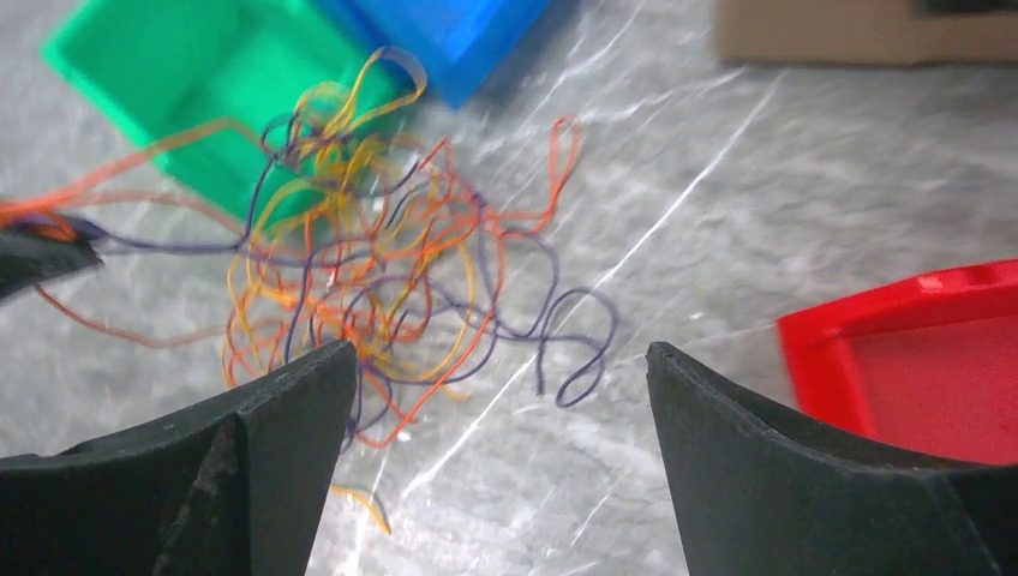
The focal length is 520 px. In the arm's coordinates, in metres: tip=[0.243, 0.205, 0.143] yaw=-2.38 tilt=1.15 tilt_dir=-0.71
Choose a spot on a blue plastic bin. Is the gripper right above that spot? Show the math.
Blue plastic bin: pixel (461, 35)
Where the gripper would land: (567, 386)
Error right in the image: about -0.043 m
Error up in the image: about 0.182 m
Image right, in the arm's axes = (cos(yaw), sin(yaw)) = (cos(-2.38), sin(-2.38)) = (-0.724, -0.690)
Image up, in the arm's axes = (-sin(yaw), cos(yaw)) = (0.690, -0.724)
Move = error right * image right + error up * image up = -0.043 * (-0.724, -0.690) + 0.182 * (0.690, -0.724) = (0.157, -0.102) m
Goal = tip + move = (0.243, 0.205) + (0.157, -0.102) = (0.400, 0.103) m
Length of the move = sqrt(0.157^2 + (-0.102)^2) = 0.187 m
Lined up (within 0.02 m)? 0.187 >= 0.02, so no
